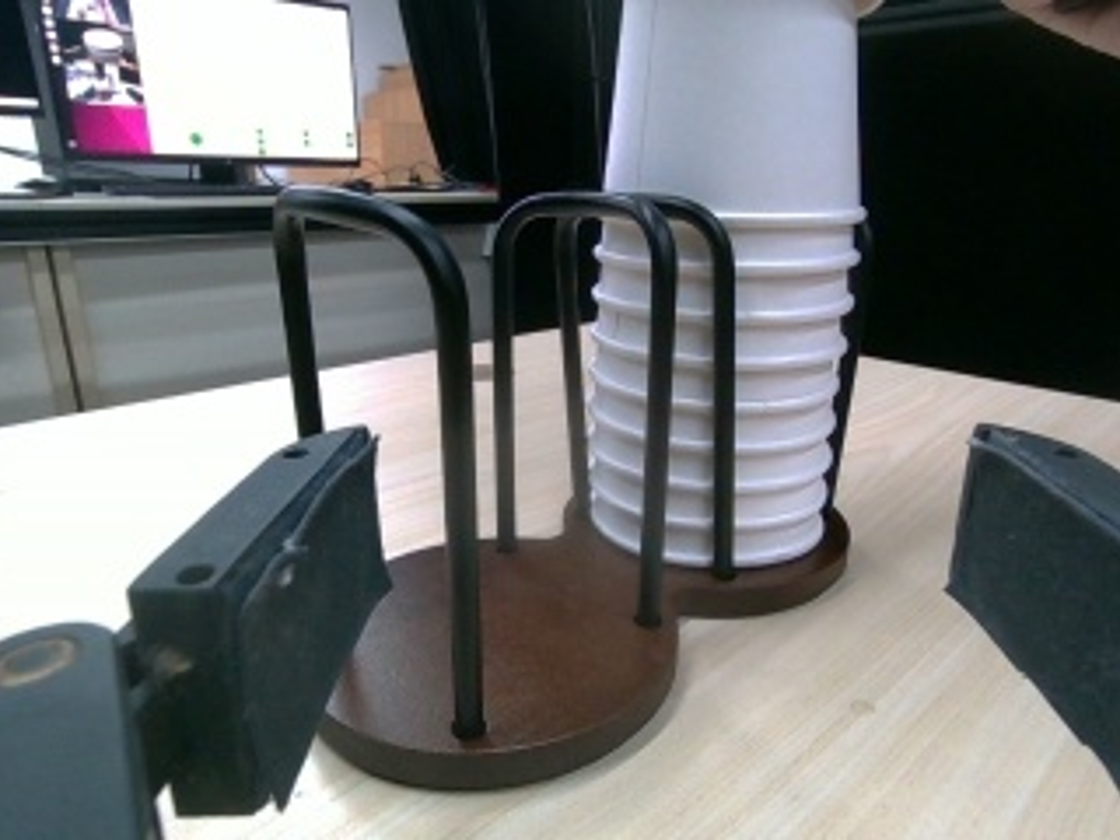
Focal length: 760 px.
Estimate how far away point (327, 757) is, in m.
0.184
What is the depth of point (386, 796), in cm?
17.4
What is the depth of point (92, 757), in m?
0.046
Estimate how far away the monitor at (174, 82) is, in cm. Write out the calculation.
Physical span ≈ 62.5 cm
Opposite edges: (50, 82), (355, 82)
Span in the image = 355 - 50 = 305 px
Depth = focal length × physical span / span in the image = 760 × 62.5 / 305 = 155.7 cm
